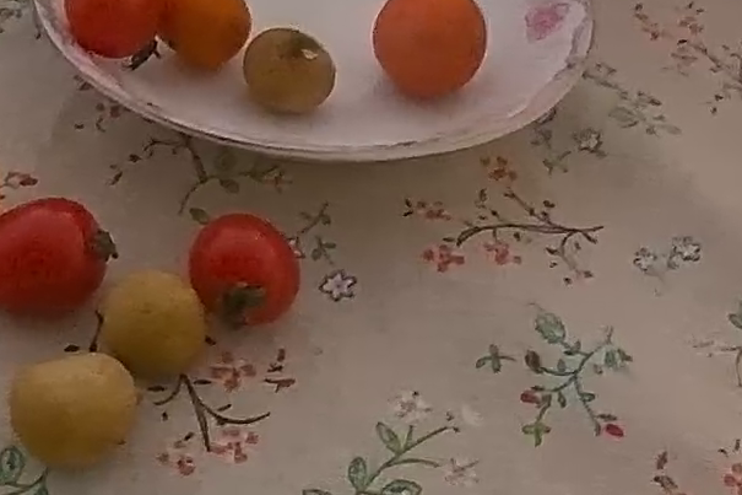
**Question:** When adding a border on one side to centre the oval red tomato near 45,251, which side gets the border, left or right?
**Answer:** left

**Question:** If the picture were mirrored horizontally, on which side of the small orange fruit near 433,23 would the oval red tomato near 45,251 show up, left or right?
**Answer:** right

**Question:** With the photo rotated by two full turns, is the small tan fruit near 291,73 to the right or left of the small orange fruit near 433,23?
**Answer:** left

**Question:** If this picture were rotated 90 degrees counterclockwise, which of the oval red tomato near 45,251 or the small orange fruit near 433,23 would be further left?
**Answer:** the small orange fruit

